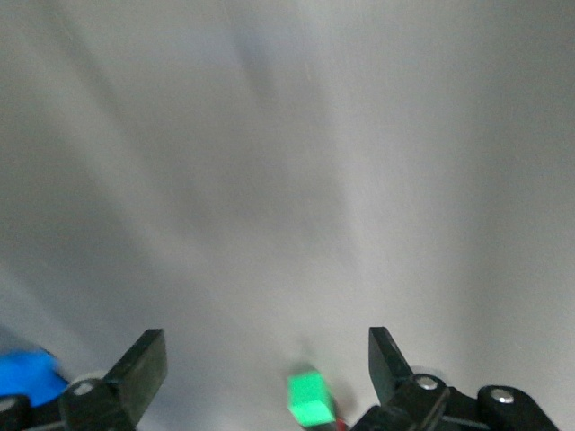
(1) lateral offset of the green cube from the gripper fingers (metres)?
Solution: Right 0.030 meters.
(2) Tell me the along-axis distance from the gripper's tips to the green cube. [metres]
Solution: Approximately 0.172 meters.
